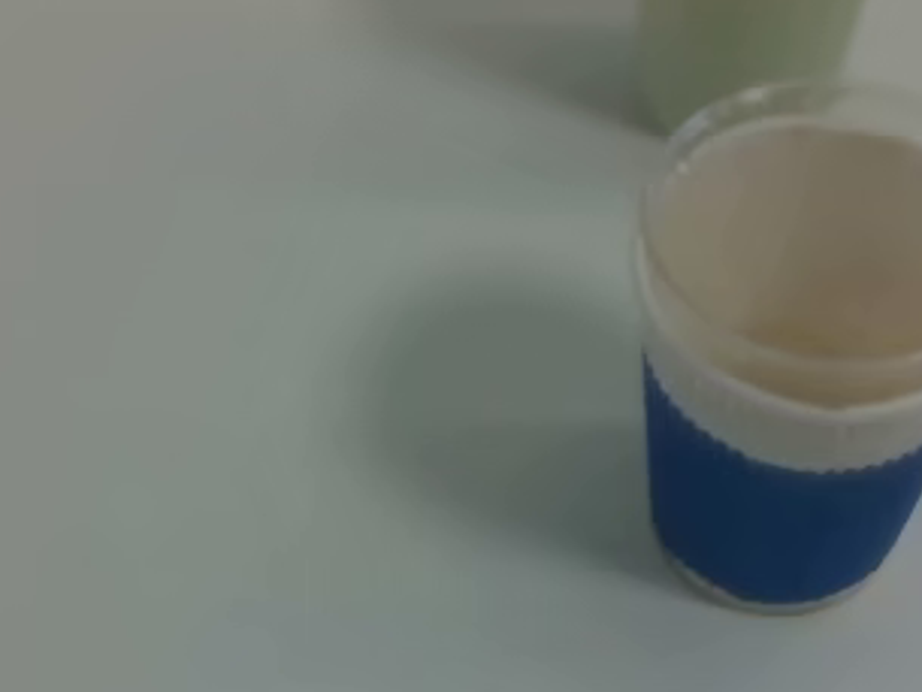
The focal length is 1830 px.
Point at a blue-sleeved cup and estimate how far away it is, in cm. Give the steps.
Position in the image: (835, 237)
Endpoints: (670, 556), (913, 97)
Apparent size = √((913 − 670)² + (556 − 97)²) = 519 px
Actual size ≈ 11.0 cm
Distance from the camera = focal length × actual size ÷ apparent size = 1830 × 11.0 ÷ 519 = 38.8 cm
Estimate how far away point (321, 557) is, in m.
0.424
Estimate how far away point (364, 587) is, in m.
0.419
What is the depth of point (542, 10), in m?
0.534
